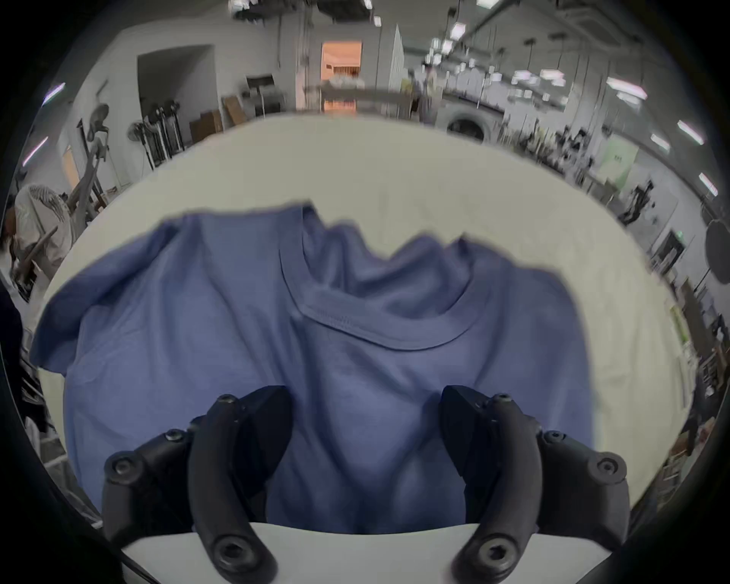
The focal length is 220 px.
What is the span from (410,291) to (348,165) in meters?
0.243

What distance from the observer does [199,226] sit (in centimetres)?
16.9

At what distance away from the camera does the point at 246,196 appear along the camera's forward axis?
217 mm

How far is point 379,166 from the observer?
30.1 centimetres

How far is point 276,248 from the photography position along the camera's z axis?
0.162m

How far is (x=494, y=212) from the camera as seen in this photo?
0.258 meters

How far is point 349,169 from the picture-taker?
0.924 ft

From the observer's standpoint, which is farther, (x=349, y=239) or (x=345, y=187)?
(x=345, y=187)

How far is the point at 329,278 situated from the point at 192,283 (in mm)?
127

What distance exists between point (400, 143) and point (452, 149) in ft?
0.547

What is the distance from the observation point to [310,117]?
63.3 cm

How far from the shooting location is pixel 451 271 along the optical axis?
16.4 centimetres

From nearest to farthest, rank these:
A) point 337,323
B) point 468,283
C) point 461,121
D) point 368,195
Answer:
point 337,323 → point 468,283 → point 368,195 → point 461,121

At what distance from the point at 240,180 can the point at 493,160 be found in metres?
0.674

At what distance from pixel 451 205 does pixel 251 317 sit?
25.3cm

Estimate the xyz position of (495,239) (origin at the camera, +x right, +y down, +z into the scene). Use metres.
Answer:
(0.149, -0.061, 0.214)

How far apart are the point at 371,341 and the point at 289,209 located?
0.456ft

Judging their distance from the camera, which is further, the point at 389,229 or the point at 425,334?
the point at 389,229

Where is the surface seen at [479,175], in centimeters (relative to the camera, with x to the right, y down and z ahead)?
(23.6, -24.3, 36.3)

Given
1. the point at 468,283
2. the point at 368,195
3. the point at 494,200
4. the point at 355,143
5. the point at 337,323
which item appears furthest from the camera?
the point at 355,143

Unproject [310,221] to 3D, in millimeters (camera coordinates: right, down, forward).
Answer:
(-47, -61, 175)

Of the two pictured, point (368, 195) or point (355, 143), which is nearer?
point (368, 195)
